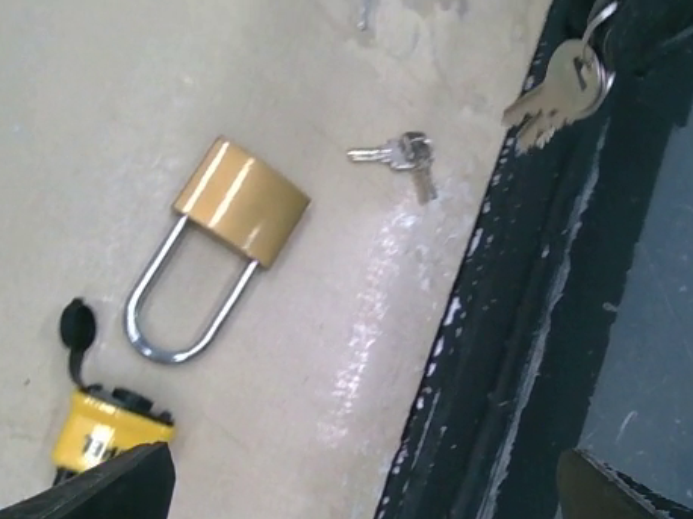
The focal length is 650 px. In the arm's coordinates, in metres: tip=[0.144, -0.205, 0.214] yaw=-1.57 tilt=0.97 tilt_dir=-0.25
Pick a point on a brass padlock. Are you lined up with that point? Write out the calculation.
Brass padlock: at (242, 202)
Going straight down, the gripper lands at: (242, 432)
Error right in the image ~ -0.005 m
Error up in the image ~ 0.117 m
Image right, in the arm's axes = (cos(yaw), sin(yaw)) = (cos(-1.57), sin(-1.57)) = (0.001, -1.000)
Image up, in the arm's axes = (-sin(yaw), cos(yaw)) = (1.000, 0.001)
Move = error right * image right + error up * image up = -0.005 * (0.001, -1.000) + 0.117 * (1.000, 0.001) = (0.117, 0.005) m
Goal = tip + move = (0.144, -0.205) + (0.117, 0.005) = (0.261, -0.200) m
Length of the move = sqrt(0.117**2 + 0.005**2) = 0.117 m
Lined up (within 0.02 m)? 0.117 >= 0.02, so no
